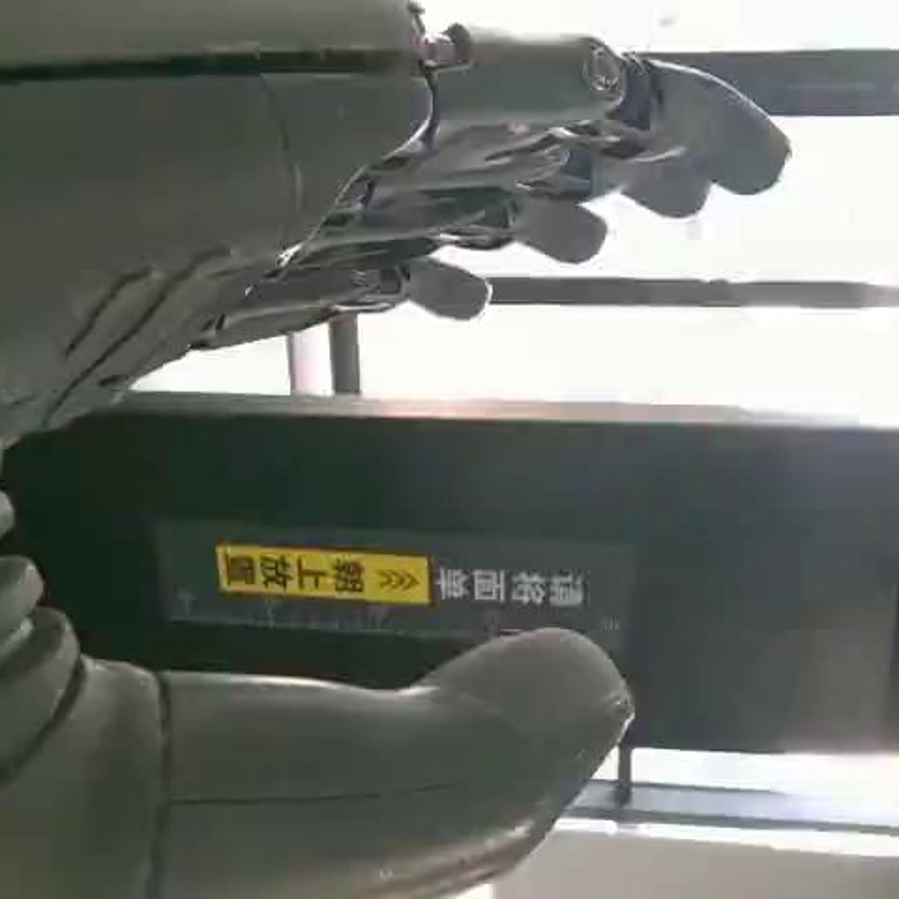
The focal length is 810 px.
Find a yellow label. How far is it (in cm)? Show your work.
Location: (261, 570)
Opposite edges: (218, 567), (428, 580)
Size in the image = sqrt((428 - 218)**2 + (580 - 567)**2) = 210 px
Real size ~ 8.8 cm
Distance = focal length * real size / size in the image = 810 * 8.8 / 210 = 33.9 cm
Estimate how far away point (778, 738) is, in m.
0.32
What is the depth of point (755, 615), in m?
0.30
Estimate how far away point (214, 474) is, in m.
0.32
